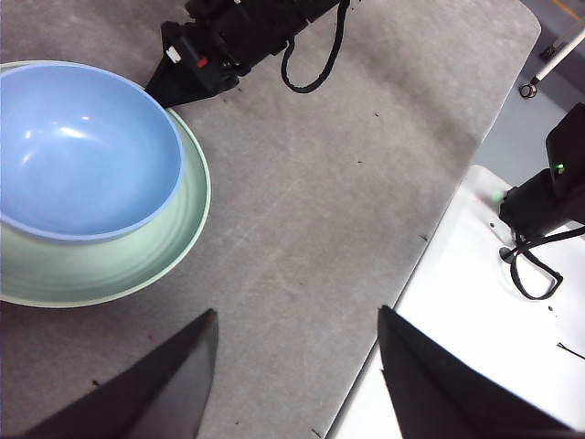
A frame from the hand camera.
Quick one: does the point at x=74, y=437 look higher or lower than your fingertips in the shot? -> lower
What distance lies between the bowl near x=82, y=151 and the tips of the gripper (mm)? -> 256 mm
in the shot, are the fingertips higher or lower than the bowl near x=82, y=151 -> lower
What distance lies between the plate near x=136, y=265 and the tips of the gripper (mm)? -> 202 mm
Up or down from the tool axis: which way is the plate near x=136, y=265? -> down
